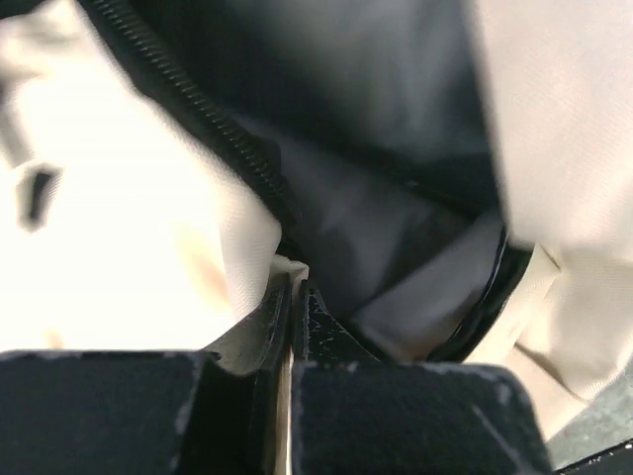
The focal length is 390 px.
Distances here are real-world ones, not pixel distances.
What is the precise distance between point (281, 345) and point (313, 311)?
0.077 feet

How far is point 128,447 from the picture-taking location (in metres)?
0.029

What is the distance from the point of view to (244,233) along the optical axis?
0.489 ft

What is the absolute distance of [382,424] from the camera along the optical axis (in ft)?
0.100

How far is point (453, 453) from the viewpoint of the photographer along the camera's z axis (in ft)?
0.096

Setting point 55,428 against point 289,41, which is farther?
point 289,41

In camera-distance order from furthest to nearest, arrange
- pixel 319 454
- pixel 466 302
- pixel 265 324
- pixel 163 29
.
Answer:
pixel 466 302, pixel 163 29, pixel 265 324, pixel 319 454

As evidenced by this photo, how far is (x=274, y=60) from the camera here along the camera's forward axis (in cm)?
20.0

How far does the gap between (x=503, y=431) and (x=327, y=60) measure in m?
0.202

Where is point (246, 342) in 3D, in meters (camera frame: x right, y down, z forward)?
(-0.015, 0.022, 0.084)

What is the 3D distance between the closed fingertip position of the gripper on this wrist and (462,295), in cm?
10.5

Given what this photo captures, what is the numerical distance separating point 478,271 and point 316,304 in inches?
5.22

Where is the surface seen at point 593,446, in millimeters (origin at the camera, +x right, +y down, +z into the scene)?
(200, 148, 274)

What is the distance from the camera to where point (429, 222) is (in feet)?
0.711

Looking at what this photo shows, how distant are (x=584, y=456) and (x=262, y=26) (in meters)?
0.356

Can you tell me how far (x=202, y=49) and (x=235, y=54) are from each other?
17 mm

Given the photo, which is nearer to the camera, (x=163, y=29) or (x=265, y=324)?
(x=265, y=324)

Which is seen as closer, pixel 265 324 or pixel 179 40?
pixel 265 324

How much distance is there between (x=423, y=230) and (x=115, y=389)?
0.659 ft

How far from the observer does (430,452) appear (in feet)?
0.096

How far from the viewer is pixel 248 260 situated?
149mm

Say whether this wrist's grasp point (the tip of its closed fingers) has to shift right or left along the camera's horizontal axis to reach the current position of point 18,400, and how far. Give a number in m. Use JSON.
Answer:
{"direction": "left", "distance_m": 0.019}

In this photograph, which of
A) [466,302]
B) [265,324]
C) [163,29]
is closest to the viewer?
[265,324]

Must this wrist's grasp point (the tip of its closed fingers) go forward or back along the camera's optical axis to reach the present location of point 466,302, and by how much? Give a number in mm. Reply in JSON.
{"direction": "forward", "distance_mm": 59}

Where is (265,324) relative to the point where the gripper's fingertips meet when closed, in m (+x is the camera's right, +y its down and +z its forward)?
(-0.006, 0.003, -0.054)

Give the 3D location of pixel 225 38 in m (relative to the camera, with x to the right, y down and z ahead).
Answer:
(-0.046, -0.103, 0.196)

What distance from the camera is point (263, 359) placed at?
0.239 feet
